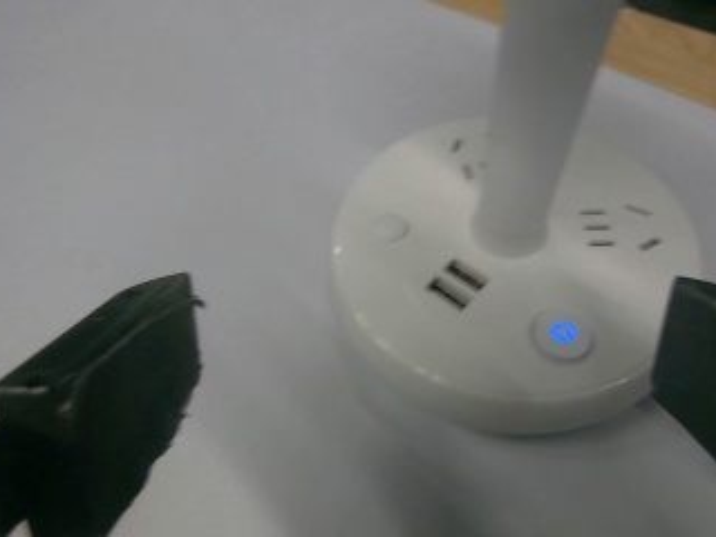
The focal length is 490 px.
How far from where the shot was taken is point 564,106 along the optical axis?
10.5cm

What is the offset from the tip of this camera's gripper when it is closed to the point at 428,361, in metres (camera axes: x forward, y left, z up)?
(0.021, -0.006, -0.019)

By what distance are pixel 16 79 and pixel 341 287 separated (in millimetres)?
264

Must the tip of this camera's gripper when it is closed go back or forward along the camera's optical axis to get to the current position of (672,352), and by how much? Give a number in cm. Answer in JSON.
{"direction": "back", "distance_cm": 3.2}

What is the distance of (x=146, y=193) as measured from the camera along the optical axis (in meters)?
0.222

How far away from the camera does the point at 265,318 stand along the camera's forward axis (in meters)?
0.179

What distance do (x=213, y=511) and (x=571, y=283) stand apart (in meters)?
0.124

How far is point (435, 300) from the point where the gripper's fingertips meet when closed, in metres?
0.032

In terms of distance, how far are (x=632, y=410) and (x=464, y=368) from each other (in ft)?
0.199

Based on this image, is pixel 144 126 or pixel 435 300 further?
pixel 144 126

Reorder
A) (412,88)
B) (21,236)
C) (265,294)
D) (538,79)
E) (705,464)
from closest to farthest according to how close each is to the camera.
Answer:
(538,79) < (705,464) < (265,294) < (21,236) < (412,88)

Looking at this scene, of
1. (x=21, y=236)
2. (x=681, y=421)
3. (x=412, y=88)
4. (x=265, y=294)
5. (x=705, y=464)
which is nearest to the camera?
(x=681, y=421)

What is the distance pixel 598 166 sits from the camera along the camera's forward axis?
0.545 feet

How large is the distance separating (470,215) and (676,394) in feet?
0.292

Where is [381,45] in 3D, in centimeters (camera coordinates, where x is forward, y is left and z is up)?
(27.2, -1.3, 12.5)

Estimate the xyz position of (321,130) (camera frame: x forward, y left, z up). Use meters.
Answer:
(0.235, 0.018, 0.066)

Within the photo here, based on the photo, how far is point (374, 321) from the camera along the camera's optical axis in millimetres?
141

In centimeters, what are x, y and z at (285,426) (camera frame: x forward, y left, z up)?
(15.5, 2.3, -5.0)

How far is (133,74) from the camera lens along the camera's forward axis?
279 mm

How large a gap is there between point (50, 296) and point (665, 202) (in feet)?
0.746

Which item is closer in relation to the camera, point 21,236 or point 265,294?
point 265,294

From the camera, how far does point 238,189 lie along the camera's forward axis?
0.218m

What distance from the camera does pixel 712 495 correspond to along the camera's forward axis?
131 millimetres

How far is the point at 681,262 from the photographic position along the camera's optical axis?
0.461 ft

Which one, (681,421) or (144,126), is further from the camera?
(144,126)

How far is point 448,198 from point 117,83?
0.214 metres

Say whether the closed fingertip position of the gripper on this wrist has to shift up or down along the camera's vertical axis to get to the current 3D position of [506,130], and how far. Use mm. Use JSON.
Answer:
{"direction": "up", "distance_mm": 39}
